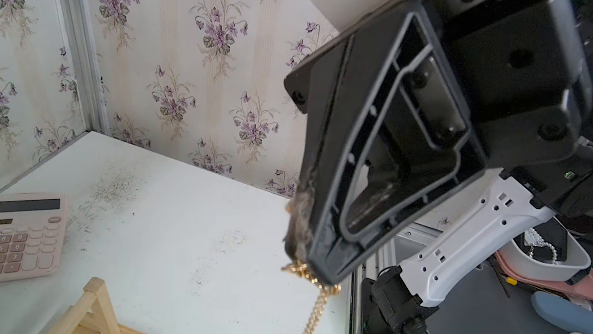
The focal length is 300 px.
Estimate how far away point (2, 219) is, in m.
0.520
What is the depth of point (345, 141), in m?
0.091
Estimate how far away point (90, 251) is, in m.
0.544
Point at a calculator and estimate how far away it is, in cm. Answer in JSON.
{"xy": [23, 219], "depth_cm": 52.7}
